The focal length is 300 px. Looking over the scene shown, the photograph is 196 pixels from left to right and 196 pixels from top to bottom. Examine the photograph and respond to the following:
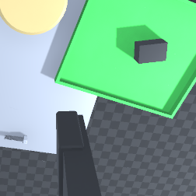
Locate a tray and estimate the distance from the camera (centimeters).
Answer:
(131, 20), 41.5 centimeters

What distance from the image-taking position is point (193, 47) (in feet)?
1.492

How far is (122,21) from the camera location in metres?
0.413

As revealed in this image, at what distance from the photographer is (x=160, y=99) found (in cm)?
48.3

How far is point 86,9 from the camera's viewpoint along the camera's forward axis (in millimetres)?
385

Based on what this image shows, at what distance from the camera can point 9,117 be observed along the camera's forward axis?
0.443 meters

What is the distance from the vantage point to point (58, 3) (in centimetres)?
35.2

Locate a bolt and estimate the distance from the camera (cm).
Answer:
[17, 138], 45.3 cm

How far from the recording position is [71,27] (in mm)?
403
